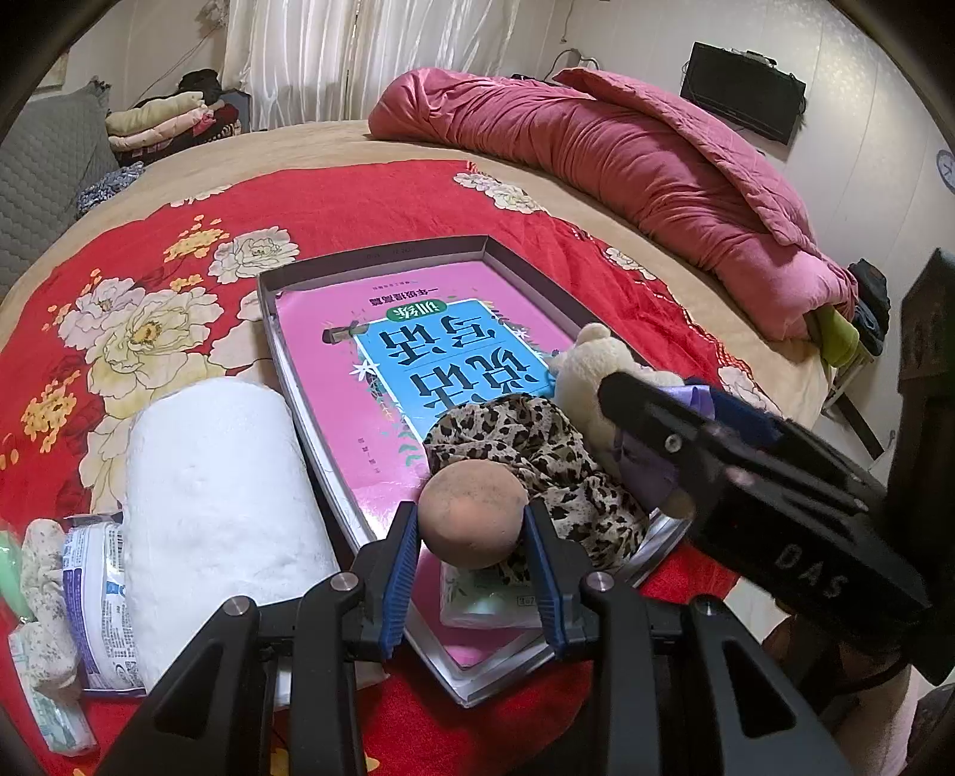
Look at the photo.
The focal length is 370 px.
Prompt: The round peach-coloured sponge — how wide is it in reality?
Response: approximately 1.3 inches

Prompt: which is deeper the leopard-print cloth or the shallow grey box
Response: the shallow grey box

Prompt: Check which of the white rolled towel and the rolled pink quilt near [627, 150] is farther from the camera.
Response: the rolled pink quilt

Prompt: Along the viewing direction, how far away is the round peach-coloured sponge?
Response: approximately 4.1 inches

